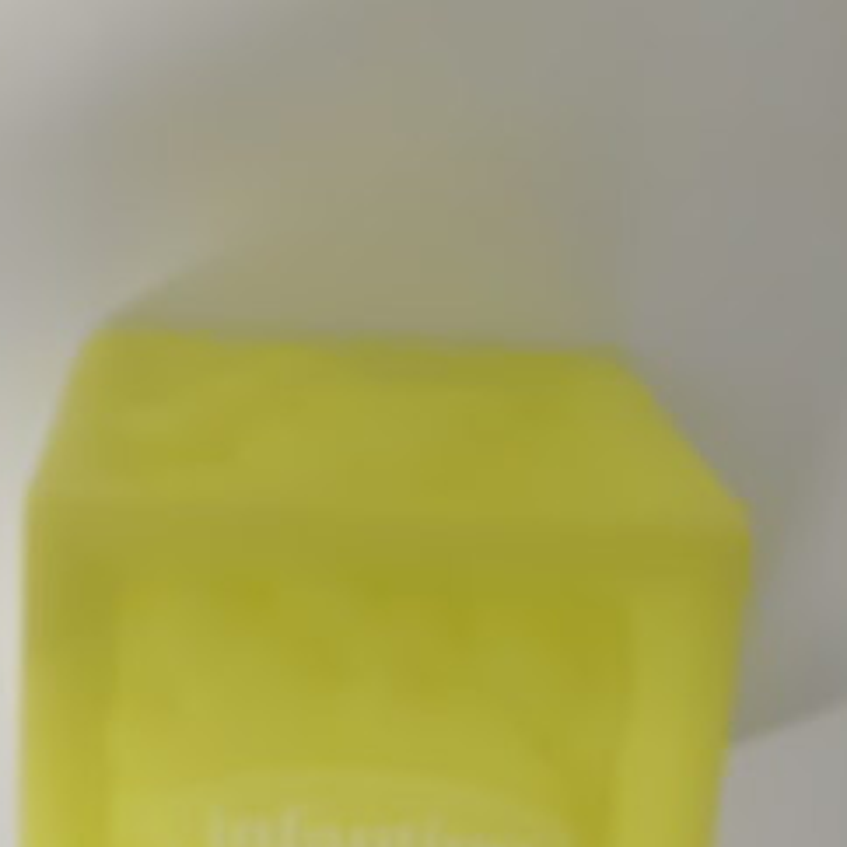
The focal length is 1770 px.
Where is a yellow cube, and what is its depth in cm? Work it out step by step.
Position in the image: (383, 607)
Edge pixels: (26, 724), (722, 756)
Span in pixels = sqrt((722 - 26)**2 + (756 - 724)**2) = 697 px
True span ~ 5.5 cm
Depth = focal length * true span / span in pixels = 1770 * 5.5 / 697 = 14.0 cm
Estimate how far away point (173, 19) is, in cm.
17.4
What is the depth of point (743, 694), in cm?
19.4
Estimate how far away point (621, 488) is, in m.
0.142
